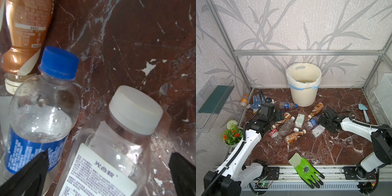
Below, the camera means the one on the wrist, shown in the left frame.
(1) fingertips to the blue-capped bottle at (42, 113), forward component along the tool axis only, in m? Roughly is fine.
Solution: It's 0.02 m.
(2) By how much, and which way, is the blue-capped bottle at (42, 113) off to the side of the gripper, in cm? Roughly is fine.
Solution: Probably 5 cm to the left.
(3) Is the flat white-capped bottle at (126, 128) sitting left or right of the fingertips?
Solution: From what I can see, right.
